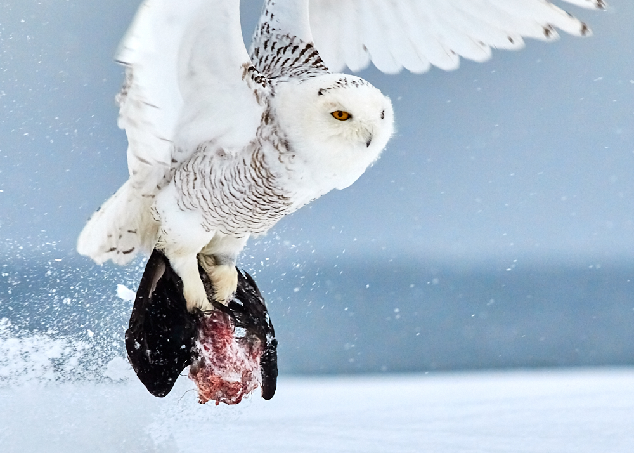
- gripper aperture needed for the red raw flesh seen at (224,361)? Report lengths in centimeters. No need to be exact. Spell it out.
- eleven centimetres
